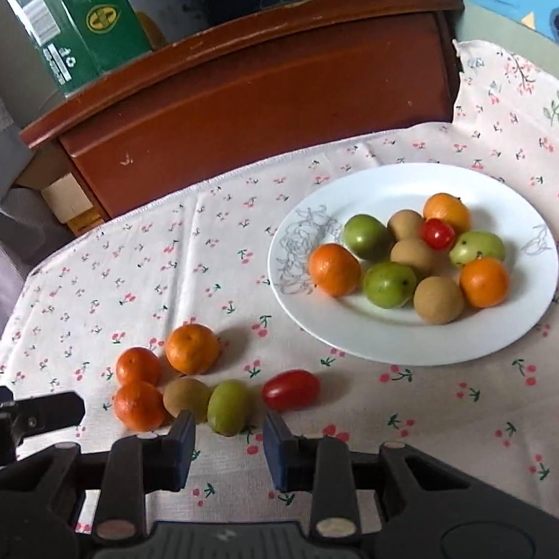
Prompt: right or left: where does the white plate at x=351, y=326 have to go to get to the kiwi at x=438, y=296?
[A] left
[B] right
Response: [B] right

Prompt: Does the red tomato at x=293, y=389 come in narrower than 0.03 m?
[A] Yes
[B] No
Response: [A] Yes

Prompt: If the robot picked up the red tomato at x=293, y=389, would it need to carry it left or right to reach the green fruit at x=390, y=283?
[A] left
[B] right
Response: [B] right

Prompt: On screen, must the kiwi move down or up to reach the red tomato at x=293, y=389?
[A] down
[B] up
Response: [A] down

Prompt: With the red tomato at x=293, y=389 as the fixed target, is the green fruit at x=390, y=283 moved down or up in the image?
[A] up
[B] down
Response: [B] down

